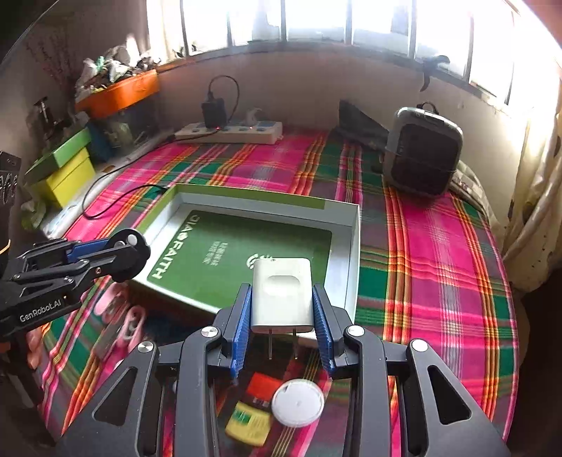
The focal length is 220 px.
1. Please compare the white round lid at (x=298, y=403) and the point at (x=310, y=255) and say which is nearer to the camera.
the white round lid at (x=298, y=403)
2. What is the distance between the camera and the white plug adapter at (x=282, y=294)?
4.1 inches
3. Work out how far the white plug adapter at (x=282, y=294) is from the white round lid at (x=298, y=403).
3.2 inches
4. Find the depth of the point at (x=362, y=289).
7.7 inches
5. Next, the distance between the point at (x=423, y=232) and the point at (x=127, y=256).
12.9 inches
6. Depth of the point at (x=305, y=168) from the viewer?
13.5 inches
7. How much distance separates the camera from the point at (x=389, y=316)?
6.8 inches
8. i need the depth for the point at (x=423, y=232)
9.5 inches
